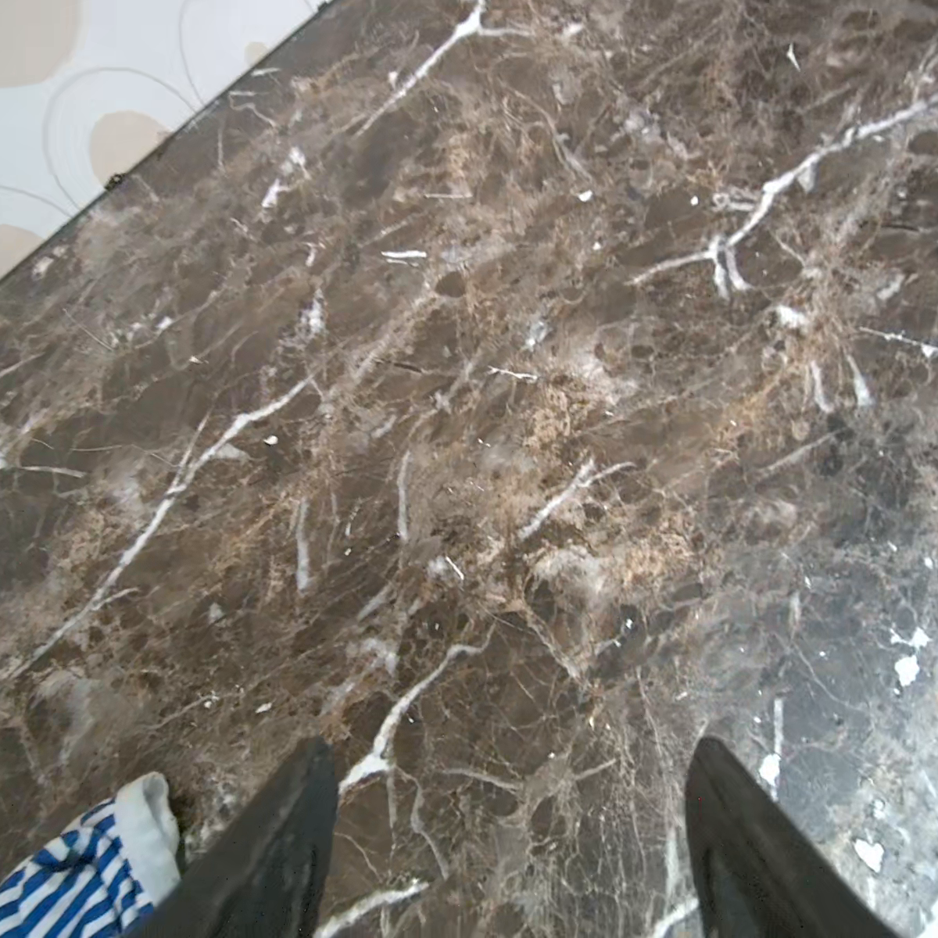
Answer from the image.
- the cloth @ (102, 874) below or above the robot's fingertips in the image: below
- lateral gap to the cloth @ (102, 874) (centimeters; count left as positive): +17
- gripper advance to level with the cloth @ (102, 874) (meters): 0.06
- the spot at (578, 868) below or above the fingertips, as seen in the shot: below
